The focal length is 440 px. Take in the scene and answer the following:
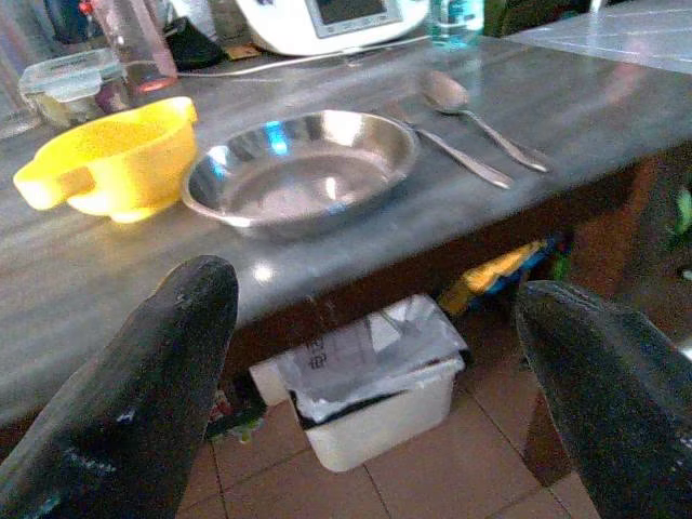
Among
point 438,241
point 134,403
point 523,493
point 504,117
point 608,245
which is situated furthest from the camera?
point 523,493

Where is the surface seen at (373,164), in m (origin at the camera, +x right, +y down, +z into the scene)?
(0.018, -0.067, 0.317)

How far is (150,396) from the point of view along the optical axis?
0.202 ft

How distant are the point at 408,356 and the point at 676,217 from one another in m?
0.45

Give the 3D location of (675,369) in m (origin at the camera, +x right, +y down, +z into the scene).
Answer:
(0.048, 0.016, 0.063)

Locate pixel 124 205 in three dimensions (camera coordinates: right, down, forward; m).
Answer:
(-0.150, -0.034, 0.292)

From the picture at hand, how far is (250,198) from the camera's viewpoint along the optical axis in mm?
302

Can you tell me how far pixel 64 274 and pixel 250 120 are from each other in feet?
0.79

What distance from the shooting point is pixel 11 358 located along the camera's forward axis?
22.6 cm

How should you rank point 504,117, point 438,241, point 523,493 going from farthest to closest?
point 523,493 > point 504,117 > point 438,241

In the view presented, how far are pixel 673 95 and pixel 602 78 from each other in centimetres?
6.8

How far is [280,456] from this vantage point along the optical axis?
913mm

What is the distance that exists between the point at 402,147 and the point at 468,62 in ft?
0.87

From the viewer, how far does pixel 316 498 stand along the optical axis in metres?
0.84

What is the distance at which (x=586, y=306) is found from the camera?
0.266 ft

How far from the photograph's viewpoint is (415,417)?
84.1 cm

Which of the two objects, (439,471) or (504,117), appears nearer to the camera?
(504,117)

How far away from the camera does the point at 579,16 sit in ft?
2.00

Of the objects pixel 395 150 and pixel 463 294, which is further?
pixel 463 294

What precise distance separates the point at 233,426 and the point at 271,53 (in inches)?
30.17

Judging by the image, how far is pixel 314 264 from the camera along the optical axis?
0.827 feet

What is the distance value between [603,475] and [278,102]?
47.7cm

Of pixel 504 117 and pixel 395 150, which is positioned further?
pixel 504 117
